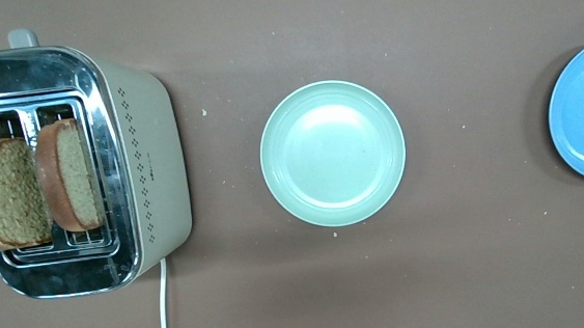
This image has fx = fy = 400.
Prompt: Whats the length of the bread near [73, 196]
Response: 99 mm.

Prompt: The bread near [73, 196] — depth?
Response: 361 mm.

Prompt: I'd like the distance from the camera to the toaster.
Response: 406 mm.

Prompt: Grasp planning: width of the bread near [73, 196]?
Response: 50 mm.

